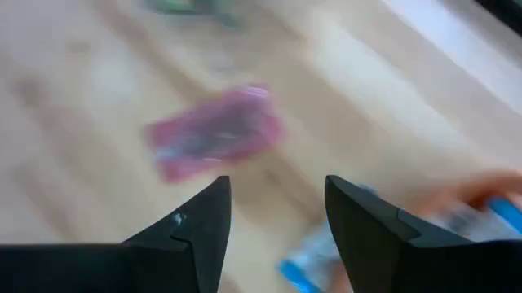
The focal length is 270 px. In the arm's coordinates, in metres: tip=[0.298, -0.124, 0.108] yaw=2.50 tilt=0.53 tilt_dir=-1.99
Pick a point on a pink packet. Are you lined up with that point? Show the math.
Pink packet: at (216, 133)
Spot straight below the gripper: (291, 188)
Gap right in the picture ≈ -0.063 m
Gap up in the picture ≈ 0.047 m
Picture right, in the arm's axes = (cos(yaw), sin(yaw)) = (cos(2.50), sin(2.50)) = (-0.801, 0.598)
Picture up, in the arm's axes = (-sin(yaw), cos(yaw)) = (-0.598, -0.801)
Move = gap right × picture right + gap up × picture up = -0.063 × (-0.801, 0.598) + 0.047 × (-0.598, -0.801) = (0.022, -0.075) m
Goal = tip + move = (0.298, -0.124) + (0.022, -0.075) = (0.320, -0.199) m
Distance to move = √(0.022² + (-0.075)²) = 0.078 m
Lined up (within 0.02 m)? 0.078 ≥ 0.02, so no
